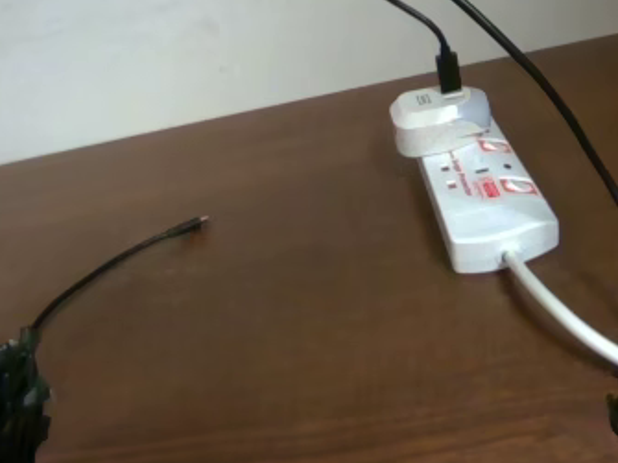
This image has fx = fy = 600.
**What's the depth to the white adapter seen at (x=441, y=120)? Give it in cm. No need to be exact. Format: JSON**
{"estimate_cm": 42}

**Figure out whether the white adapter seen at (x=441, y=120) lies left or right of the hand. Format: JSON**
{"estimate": "right"}

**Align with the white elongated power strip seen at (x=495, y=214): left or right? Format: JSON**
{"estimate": "right"}

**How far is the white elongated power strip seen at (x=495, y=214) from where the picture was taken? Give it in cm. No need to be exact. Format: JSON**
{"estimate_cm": 35}

